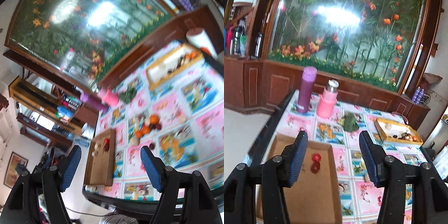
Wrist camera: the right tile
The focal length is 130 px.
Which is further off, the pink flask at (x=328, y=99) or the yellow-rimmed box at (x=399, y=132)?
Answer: the yellow-rimmed box
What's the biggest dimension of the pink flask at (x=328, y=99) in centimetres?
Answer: 19.9 centimeters
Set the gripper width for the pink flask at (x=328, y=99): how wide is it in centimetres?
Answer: 8.2 centimeters
